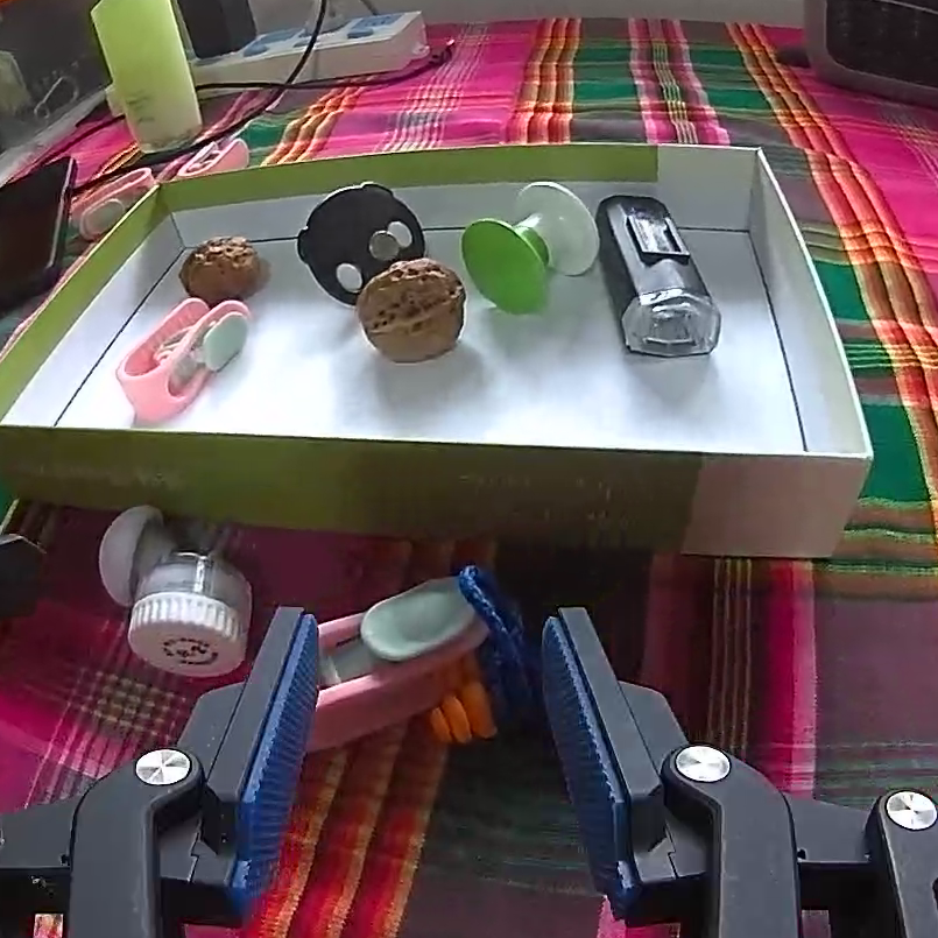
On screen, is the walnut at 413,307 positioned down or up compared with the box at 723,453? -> up
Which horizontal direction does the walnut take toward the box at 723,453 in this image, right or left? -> right
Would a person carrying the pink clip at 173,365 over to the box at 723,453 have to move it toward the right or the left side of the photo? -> right
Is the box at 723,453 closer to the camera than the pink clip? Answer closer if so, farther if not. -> closer
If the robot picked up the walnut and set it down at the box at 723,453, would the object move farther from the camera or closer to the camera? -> closer
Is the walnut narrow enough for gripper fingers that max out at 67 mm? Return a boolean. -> true
